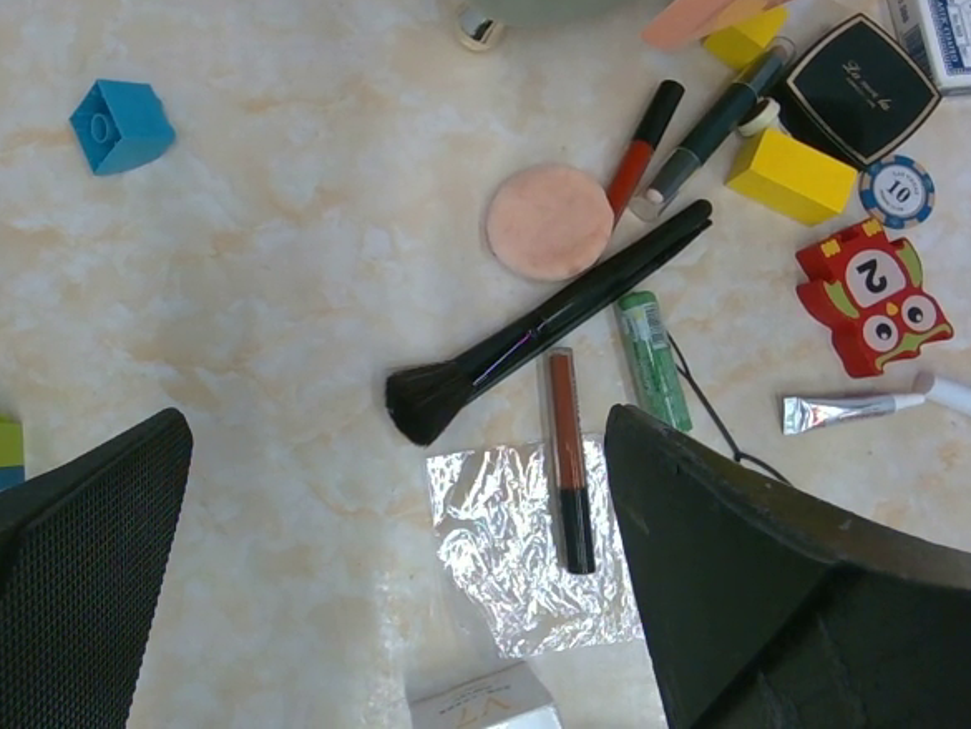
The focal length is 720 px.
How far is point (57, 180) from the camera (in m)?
0.346
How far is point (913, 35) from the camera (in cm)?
37.5
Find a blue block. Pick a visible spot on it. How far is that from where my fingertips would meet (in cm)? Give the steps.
Where the fingertips would meet: at (397, 424), depth ≈ 14.9 cm
Blue block: at (123, 130), depth ≈ 31.9 cm
Forward = object depth - fingertip depth = 31.9 - 14.9 = 17.0 cm
Right of the fingertips ≈ -12.2 cm
Down from the fingertips ≈ -10.9 cm
Straight-line distance = sqrt(forward^2 + right^2 + down^2) = sqrt(17.0^2 + (-12.2)^2 + (-10.9)^2) = 23.6 cm
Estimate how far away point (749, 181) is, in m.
0.353
